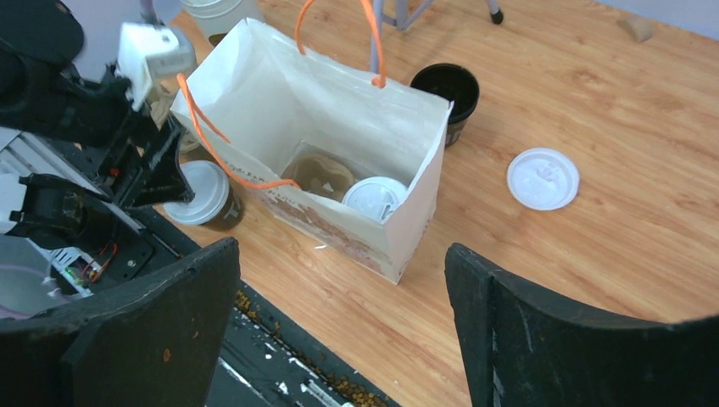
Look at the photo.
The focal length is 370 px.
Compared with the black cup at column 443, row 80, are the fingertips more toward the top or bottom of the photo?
bottom
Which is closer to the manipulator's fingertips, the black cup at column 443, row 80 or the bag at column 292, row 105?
bag
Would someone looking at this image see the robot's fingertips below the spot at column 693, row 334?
no
